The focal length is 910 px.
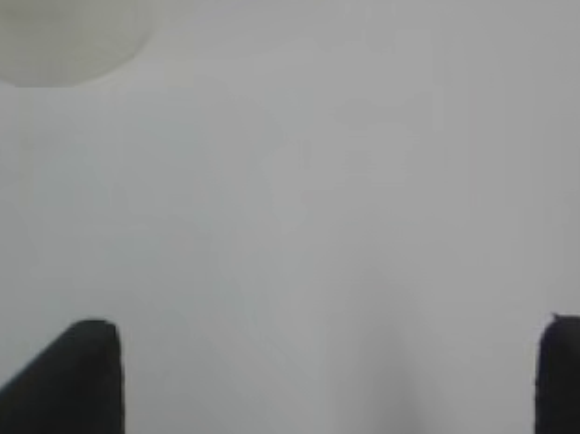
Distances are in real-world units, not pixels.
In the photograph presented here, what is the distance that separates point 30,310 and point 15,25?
0.247 ft

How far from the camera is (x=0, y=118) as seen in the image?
0.828 ft

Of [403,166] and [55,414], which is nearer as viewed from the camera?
[55,414]

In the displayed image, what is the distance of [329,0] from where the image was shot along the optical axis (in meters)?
0.276

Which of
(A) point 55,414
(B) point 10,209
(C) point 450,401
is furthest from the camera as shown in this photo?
(B) point 10,209

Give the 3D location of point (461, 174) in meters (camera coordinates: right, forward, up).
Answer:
(0.044, 0.235, 0.011)

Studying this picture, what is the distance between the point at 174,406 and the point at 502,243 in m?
0.086

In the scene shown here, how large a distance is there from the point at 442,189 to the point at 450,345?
44 millimetres

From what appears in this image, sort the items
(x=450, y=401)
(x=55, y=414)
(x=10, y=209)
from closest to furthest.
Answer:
(x=55, y=414) → (x=450, y=401) → (x=10, y=209)

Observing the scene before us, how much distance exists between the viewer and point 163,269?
0.222 m

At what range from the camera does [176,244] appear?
226mm

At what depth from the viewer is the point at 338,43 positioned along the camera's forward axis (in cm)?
26.5

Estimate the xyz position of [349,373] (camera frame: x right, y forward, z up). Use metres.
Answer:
(0.013, 0.204, -0.034)

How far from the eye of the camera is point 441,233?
224 millimetres

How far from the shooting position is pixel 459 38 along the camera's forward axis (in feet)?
0.866

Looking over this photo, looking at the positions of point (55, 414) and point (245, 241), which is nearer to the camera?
point (55, 414)

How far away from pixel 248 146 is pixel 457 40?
71mm

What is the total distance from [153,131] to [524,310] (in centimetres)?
10.7

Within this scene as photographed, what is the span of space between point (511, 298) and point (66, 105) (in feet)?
0.428

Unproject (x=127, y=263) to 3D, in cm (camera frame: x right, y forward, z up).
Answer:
(-3.9, 22.3, -1.1)

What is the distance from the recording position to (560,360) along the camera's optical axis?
112 millimetres

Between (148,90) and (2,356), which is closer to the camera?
(2,356)

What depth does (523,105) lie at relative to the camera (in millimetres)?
248
